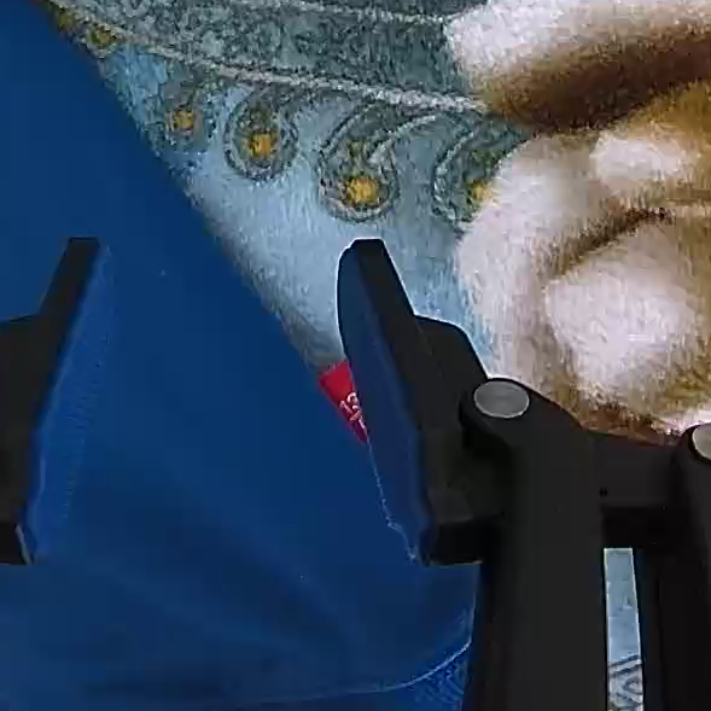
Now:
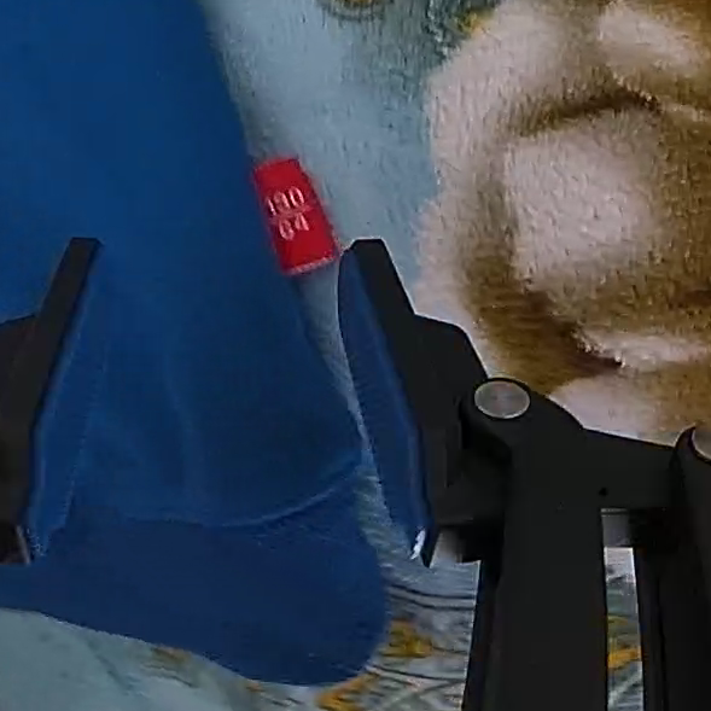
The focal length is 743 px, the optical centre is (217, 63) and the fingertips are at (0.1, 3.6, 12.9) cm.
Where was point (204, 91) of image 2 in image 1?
[240, 306]
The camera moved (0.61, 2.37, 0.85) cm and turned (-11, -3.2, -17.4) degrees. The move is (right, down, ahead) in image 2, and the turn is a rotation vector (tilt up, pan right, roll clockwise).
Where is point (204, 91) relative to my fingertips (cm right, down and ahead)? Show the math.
In image 1: (240, 306)
Lens distortion: too large to triangulate
Depth by eye ~ 17.7 cm
Right of the camera = (x - centre x) * depth / focal length = (204 - 217) * 17.7 / 743 = -0.3 cm
Down from the camera = (y - centre y) * depth / focal length = (91 - 63) * 17.7 / 743 = 0.7 cm
From the fingertips = (right, down, depth) - fingertips = (-0.3, 0.7, 17.7) - (0.1, 3.6, 12.9) = (-0.4, -2.9, 4.8) cm
Is that point where the fingertips would close? no
